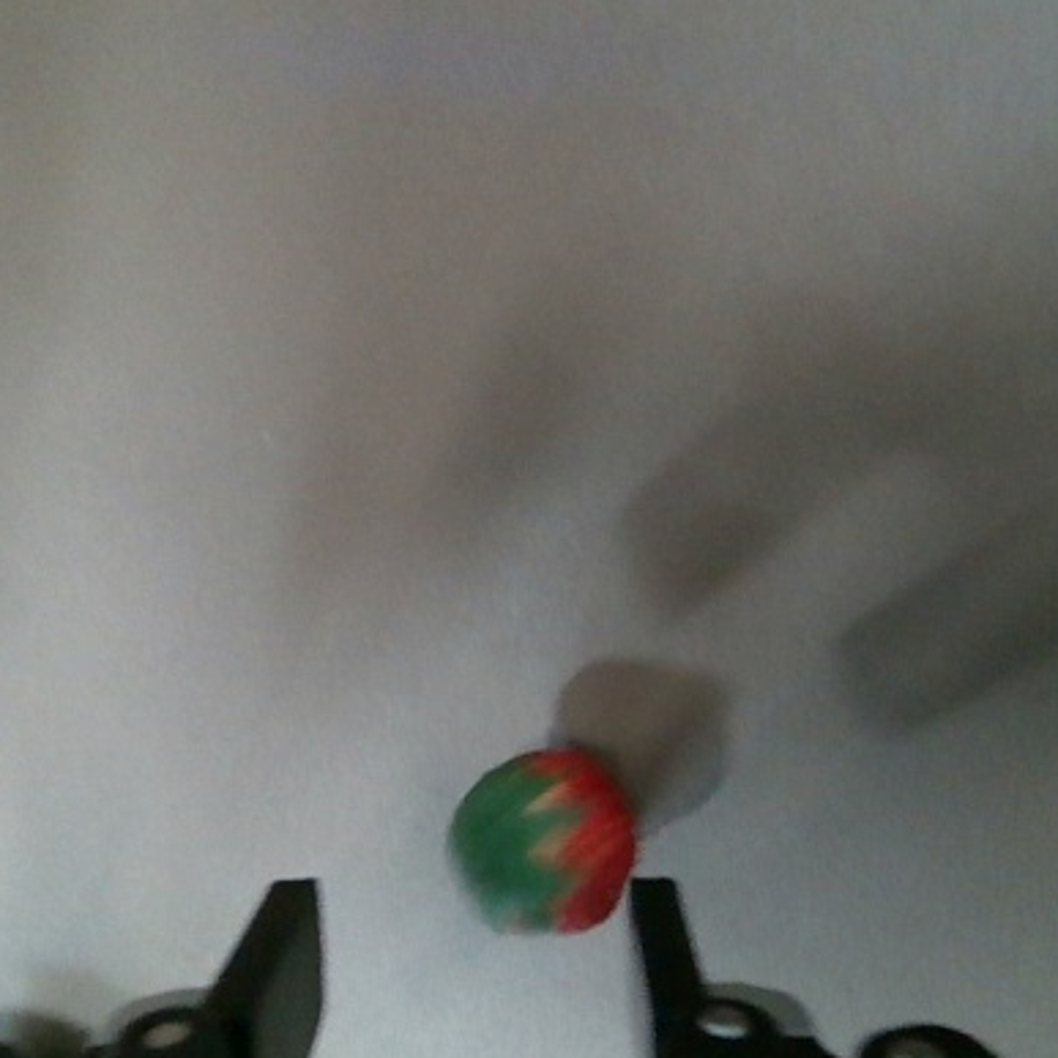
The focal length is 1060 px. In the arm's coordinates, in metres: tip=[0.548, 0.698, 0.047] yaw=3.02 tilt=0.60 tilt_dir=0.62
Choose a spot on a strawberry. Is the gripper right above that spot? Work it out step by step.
Strawberry: pixel (542, 843)
Spot straight below the gripper: (522, 858)
Offset right in the picture ≈ 0.003 m
Offset up in the picture ≈ 0.002 m
Picture right, in the arm's axes = (cos(yaw), sin(yaw)) = (cos(3.02), sin(3.02)) = (-0.993, 0.121)
Picture up, in the arm's axes = (-sin(yaw), cos(yaw)) = (-0.121, -0.993)
Move = offset right × picture right + offset up × picture up = 0.003 × (-0.993, 0.121) + 0.002 × (-0.121, -0.993) = (-0.003, -0.002) m
Target = tip + move = (0.548, 0.698) + (-0.003, -0.002) = (0.545, 0.696) m
Length of the move = √((-0.003)² + (-0.002)²) = 0.004 m
Lined up (within 0.02 m)? 0.004 < 0.02, so yes
